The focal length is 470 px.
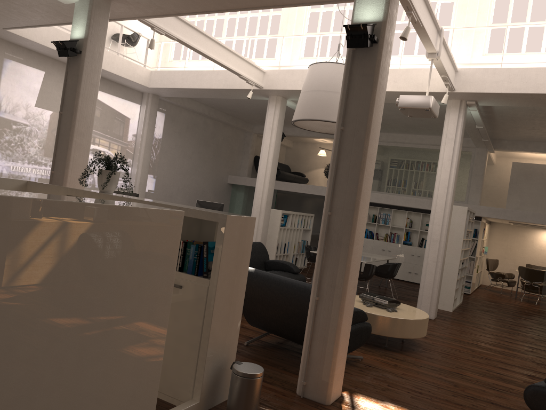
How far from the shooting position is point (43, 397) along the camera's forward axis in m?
2.95

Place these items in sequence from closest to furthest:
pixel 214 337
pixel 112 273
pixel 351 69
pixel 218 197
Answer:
pixel 112 273 → pixel 214 337 → pixel 351 69 → pixel 218 197

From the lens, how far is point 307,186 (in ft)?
60.3

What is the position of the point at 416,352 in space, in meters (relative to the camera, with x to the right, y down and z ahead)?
(2.35, 2.42, 7.76)

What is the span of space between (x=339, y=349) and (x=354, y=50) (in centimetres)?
328

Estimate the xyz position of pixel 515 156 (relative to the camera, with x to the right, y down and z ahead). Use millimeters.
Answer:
(9709, -1933, 18944)

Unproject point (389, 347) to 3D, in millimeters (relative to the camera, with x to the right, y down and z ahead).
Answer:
(1925, 2356, 7811)

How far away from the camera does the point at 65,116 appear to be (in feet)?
24.5

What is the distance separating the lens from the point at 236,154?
20524 millimetres

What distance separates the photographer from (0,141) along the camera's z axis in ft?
37.9

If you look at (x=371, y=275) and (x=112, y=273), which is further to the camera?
(x=371, y=275)

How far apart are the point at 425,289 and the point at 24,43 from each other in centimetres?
1110

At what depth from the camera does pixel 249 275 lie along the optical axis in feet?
21.6

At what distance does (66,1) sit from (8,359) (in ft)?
21.9

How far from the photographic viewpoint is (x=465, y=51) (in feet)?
36.1

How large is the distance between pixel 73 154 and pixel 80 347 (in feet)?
16.4

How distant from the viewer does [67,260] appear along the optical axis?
2979 millimetres

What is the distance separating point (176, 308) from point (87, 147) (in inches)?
163

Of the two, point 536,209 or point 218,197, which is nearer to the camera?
point 536,209

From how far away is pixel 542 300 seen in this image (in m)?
14.7

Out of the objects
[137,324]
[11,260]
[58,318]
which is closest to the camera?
[11,260]

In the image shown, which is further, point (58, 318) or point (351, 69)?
point (351, 69)

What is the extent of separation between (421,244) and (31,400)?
50.2ft
